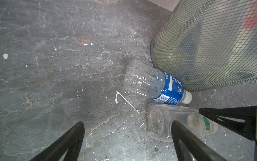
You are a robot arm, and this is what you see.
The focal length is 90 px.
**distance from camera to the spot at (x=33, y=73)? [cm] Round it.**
16

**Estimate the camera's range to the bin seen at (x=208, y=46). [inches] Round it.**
6

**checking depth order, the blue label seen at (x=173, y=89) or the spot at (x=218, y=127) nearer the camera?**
blue label seen at (x=173, y=89)

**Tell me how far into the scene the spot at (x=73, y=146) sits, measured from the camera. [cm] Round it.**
8

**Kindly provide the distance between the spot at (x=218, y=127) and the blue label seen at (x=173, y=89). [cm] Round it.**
24

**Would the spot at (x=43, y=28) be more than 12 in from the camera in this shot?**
no

